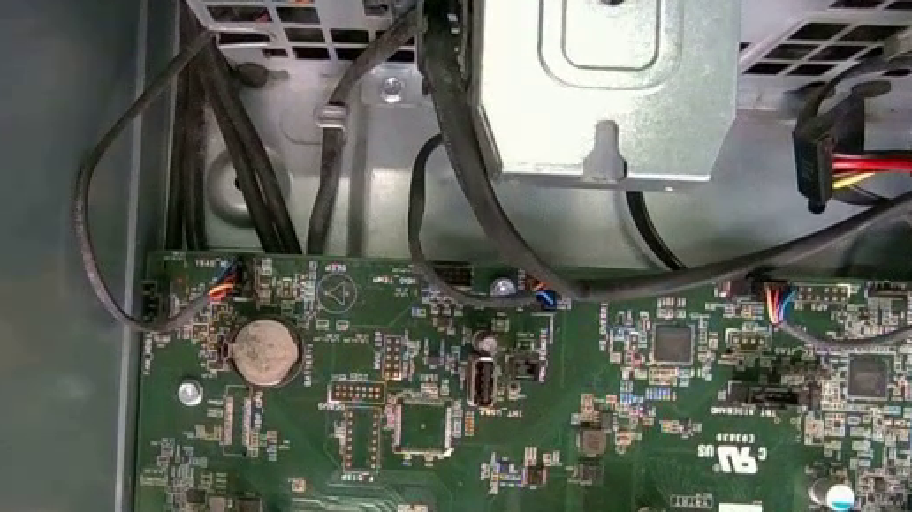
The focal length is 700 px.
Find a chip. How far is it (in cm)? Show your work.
Position in the image: (868, 371)
Edges: (867, 397), (870, 355)
Span in the image = sqrt((870 - 867)^2 + (397 - 355)^2) = 42 px
True span: about 1.3 cm
Distance = focal length * true span / span in the image = 700 * 1.3 / 42 = 21.7 cm
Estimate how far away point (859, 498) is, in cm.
20.7
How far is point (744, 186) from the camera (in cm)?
22.3
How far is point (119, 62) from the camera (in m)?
0.198
